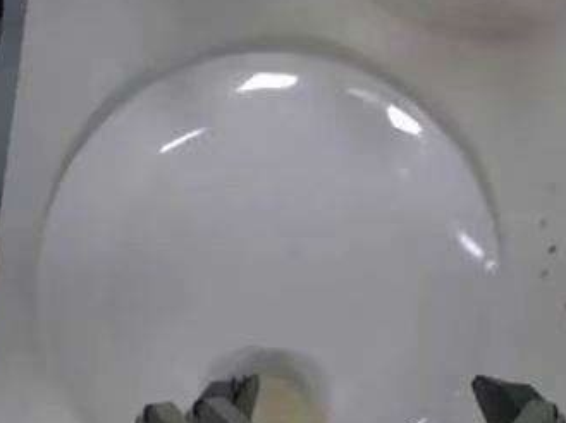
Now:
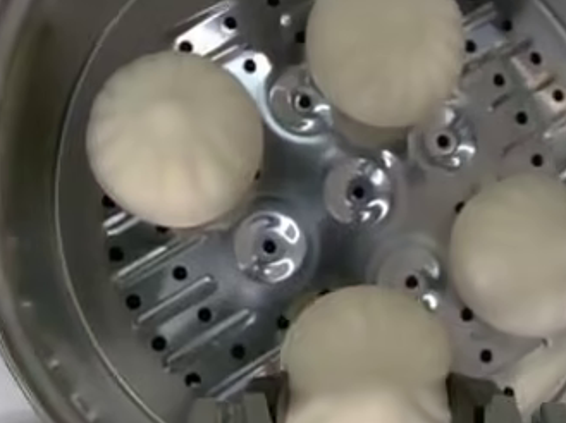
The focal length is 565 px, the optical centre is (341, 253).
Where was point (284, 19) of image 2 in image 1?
out of view
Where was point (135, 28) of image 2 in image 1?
out of view
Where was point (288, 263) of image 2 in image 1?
out of view
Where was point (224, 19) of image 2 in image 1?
out of view
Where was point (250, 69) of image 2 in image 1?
out of view
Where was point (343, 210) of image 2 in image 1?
out of view
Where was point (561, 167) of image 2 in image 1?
out of view
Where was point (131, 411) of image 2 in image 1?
out of view
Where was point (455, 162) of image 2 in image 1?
out of view
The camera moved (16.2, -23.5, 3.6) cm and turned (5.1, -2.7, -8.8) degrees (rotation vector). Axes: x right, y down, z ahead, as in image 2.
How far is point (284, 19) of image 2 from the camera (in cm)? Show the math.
Match in image 1: out of view, so can't triangulate
Estimated depth ≈ 28.3 cm
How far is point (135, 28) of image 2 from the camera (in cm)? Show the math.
Match in image 1: out of view, so can't triangulate
Estimated depth ≈ 26.6 cm
